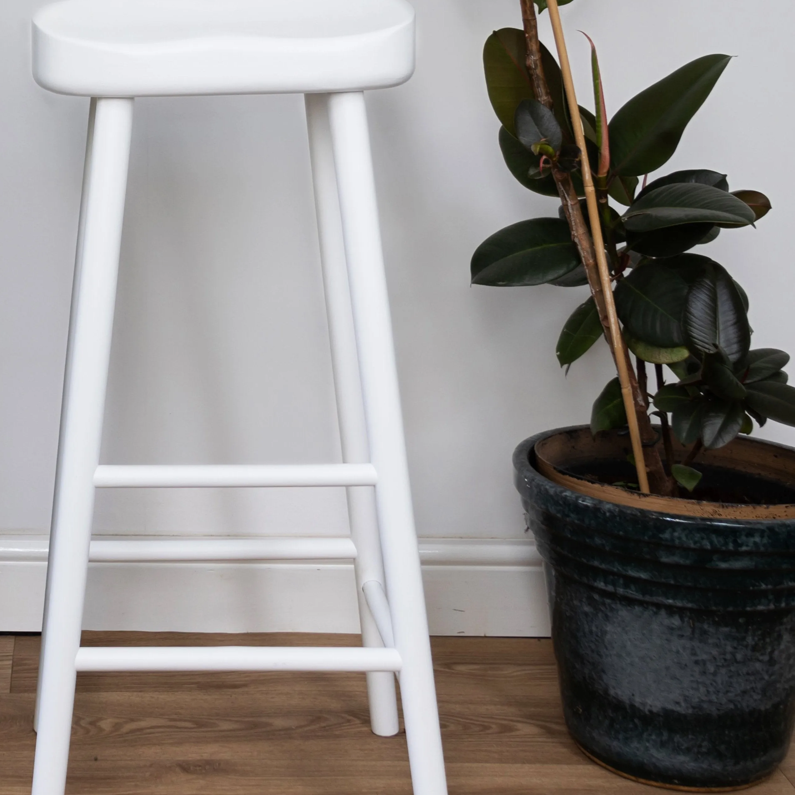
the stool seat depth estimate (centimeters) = 142
